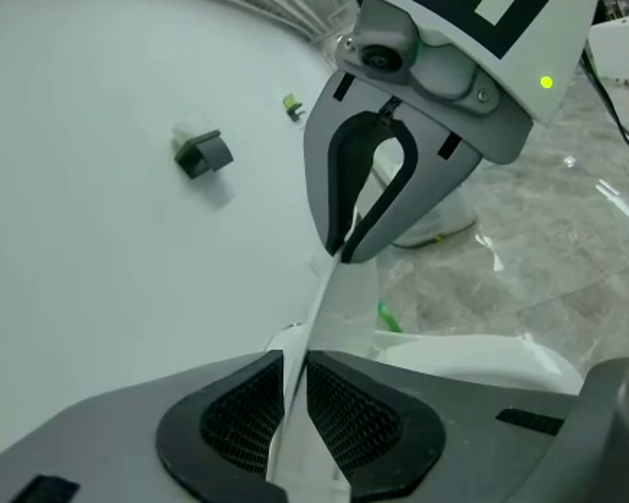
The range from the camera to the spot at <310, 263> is 1.090 meters.
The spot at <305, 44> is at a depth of 3.139 meters.
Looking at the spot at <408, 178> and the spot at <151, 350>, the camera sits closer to the spot at <408, 178>.
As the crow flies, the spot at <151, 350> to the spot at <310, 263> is 0.785 meters.
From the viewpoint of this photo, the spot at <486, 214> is 1.111 meters away.
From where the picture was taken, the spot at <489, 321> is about 0.729 meters away.
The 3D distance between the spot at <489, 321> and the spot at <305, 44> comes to 4.848 meters.
